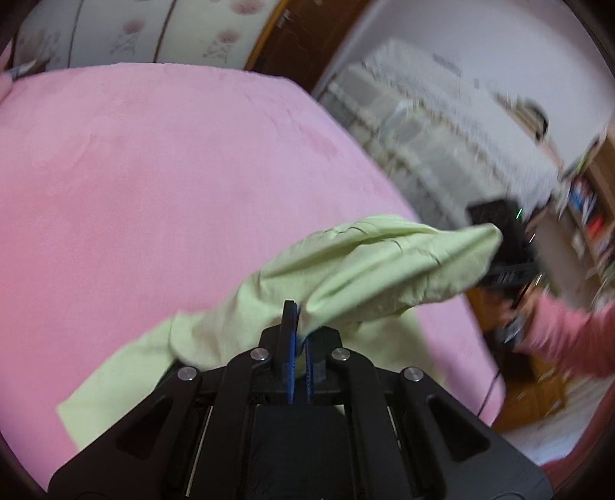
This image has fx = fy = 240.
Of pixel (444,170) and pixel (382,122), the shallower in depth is pixel (444,170).
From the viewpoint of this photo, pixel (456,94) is 1.07 meters away.
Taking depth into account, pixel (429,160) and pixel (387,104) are 0.51 meters apart.
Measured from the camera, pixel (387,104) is 1.35 meters away.
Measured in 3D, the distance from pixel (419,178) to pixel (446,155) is 0.24 meters.
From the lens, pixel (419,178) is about 1.30 meters away.
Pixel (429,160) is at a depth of 1.23 meters.
